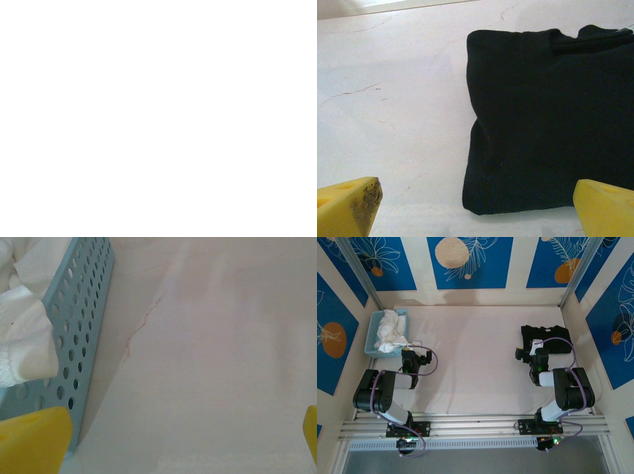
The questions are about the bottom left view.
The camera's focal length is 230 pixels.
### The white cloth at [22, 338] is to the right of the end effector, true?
nope

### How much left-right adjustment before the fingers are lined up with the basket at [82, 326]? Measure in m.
Roughly 0.085m left.

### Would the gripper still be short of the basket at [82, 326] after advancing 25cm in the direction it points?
nope

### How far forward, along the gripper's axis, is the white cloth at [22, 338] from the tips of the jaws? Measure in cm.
It's 2.5cm.

